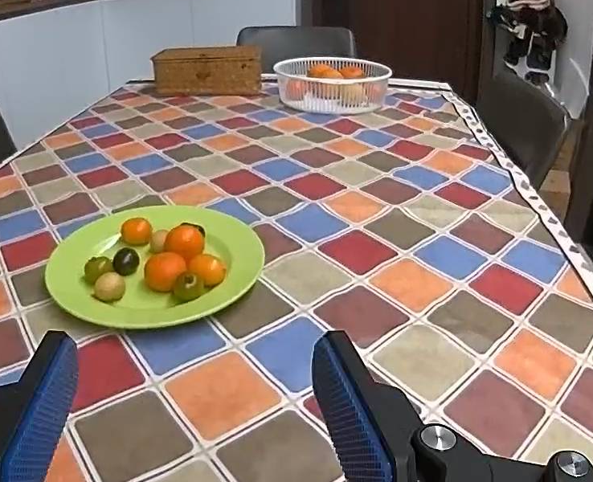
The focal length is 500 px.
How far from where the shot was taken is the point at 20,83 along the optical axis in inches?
56.18

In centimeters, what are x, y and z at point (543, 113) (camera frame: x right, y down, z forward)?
(42.9, -20.2, 75.1)

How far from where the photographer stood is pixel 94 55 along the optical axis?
1.929 meters

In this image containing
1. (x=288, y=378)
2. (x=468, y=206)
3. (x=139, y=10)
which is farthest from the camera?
(x=139, y=10)

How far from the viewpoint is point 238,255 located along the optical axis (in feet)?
1.636

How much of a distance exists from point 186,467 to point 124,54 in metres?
2.150

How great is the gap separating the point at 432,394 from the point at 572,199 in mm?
1962

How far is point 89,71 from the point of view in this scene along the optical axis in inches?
74.93

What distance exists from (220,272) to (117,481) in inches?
8.67

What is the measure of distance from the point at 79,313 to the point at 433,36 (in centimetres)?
245.4

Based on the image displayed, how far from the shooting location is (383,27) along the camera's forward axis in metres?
2.382

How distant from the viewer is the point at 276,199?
643 mm

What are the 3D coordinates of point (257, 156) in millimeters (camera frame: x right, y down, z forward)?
(-60, -134, 778)

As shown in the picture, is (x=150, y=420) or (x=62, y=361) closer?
(x=62, y=361)

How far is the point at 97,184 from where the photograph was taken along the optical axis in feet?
2.212

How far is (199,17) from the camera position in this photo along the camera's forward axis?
197.8 cm

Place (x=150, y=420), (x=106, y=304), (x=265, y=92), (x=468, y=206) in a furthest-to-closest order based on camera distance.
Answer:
(x=265, y=92)
(x=468, y=206)
(x=106, y=304)
(x=150, y=420)

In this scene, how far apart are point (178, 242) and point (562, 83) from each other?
2123 mm

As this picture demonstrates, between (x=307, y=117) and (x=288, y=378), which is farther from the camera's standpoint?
(x=307, y=117)

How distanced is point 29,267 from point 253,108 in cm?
65.1

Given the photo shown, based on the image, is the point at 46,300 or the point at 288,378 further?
the point at 46,300

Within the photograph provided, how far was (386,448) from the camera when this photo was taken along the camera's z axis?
0.282 feet

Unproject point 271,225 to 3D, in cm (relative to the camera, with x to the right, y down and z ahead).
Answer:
(-2.9, -1.8, 58.5)
